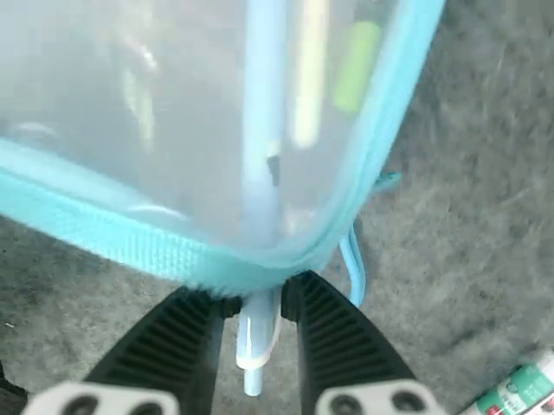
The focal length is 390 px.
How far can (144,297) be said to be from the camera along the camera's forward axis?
23.8 centimetres

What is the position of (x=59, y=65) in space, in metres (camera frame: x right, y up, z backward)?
(-0.099, 0.063, -0.171)

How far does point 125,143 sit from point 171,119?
0.080 feet

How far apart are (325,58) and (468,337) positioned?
0.632 feet

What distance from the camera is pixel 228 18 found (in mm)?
164

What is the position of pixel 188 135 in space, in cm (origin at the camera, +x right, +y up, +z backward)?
(-4.4, 3.3, -17.7)

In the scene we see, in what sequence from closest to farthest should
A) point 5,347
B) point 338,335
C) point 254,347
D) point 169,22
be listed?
point 338,335 → point 254,347 → point 169,22 → point 5,347

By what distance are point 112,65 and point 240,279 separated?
0.118 metres

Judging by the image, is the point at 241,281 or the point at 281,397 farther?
the point at 281,397

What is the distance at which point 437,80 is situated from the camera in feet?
0.632

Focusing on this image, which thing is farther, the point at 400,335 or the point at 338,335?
the point at 400,335

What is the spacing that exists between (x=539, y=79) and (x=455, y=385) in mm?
193

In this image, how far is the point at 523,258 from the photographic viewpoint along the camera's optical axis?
0.740 ft

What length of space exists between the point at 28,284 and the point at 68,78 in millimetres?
135

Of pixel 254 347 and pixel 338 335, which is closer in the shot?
pixel 338 335

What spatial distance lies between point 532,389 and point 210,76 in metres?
0.270

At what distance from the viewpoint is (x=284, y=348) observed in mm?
250

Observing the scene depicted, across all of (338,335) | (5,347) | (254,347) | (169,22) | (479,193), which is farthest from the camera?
(5,347)

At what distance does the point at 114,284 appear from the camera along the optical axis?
23.5cm

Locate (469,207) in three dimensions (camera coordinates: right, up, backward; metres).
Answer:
(0.101, 0.000, -0.215)

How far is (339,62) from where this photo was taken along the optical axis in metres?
0.165

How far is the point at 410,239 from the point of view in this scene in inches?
8.75

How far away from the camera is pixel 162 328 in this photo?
92 millimetres
